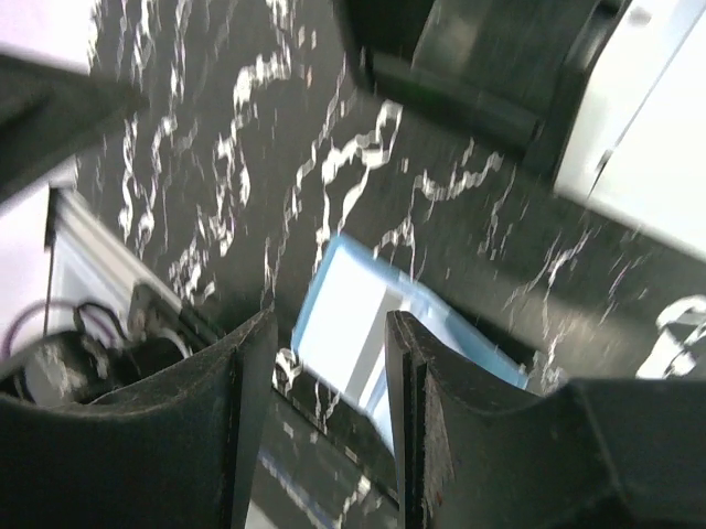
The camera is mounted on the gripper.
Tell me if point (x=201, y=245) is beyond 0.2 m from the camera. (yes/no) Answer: Yes.
